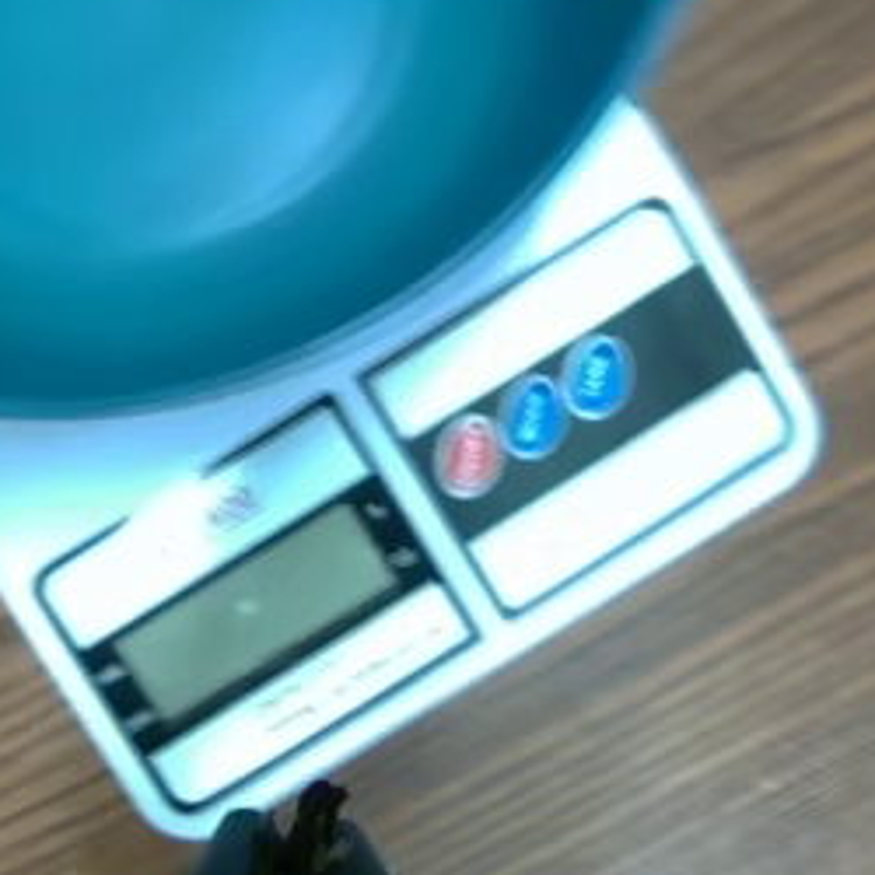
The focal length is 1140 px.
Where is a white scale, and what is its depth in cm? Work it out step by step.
Pixel: (281, 551)
Edges: (28, 640), (726, 247)
Span in pixels = √((726 - 28)² + (640 - 247)²) = 801 px
Real span ≈ 15.2 cm
Depth = focal length · real span / span in pixels = 1140 · 15.2 / 801 = 21.6 cm
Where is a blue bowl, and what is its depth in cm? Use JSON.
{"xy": [33, 117], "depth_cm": 20.0}
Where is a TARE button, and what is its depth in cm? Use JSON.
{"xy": [600, 372], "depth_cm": 21.6}
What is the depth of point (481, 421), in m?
0.215
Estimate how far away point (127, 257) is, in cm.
19.7
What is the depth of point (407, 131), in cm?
19.3
